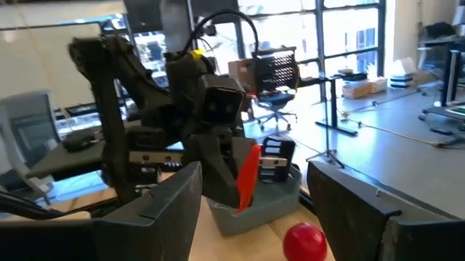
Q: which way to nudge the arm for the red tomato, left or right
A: right
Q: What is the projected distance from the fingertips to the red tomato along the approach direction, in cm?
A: 18.0 centimetres
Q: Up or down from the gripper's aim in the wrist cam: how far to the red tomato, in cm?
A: 23.0 centimetres down
